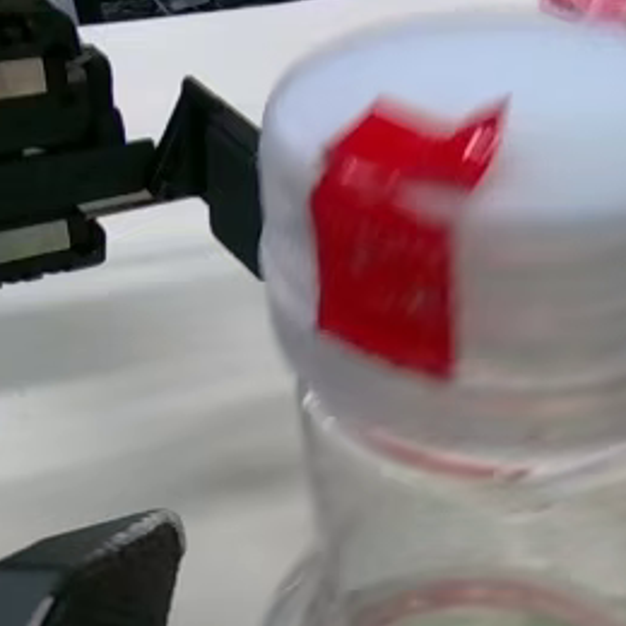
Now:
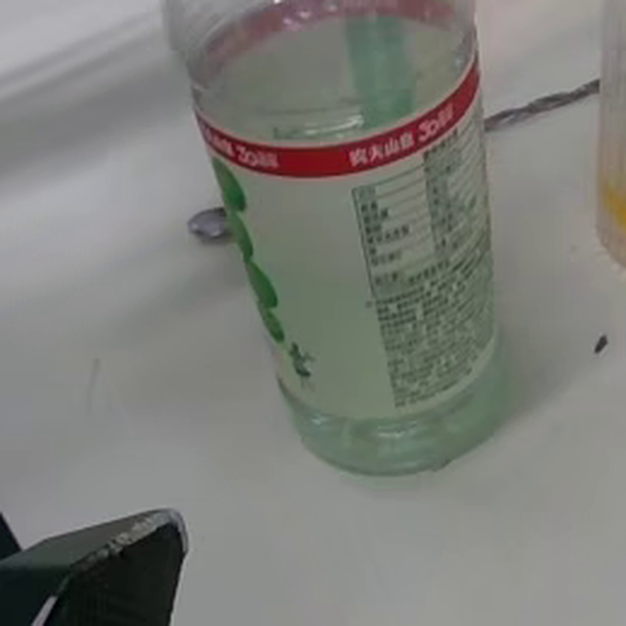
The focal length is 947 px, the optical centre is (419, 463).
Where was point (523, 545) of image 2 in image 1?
out of view
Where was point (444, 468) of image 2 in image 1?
out of view
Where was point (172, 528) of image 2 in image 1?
on the gripper
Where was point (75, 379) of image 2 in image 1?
out of view
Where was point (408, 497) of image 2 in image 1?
out of view
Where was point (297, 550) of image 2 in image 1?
out of view
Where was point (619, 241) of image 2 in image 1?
out of view
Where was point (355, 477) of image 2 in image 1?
out of view
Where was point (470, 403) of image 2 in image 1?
out of view
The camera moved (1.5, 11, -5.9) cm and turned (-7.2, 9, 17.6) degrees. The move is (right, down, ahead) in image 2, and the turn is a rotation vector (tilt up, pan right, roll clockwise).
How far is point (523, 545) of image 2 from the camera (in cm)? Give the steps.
Same point in image 1: out of view, so can't triangulate
Depth ≈ 23.8 cm
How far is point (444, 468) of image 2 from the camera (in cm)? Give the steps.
Same point in image 1: out of view, so can't triangulate
Depth ≈ 25.6 cm
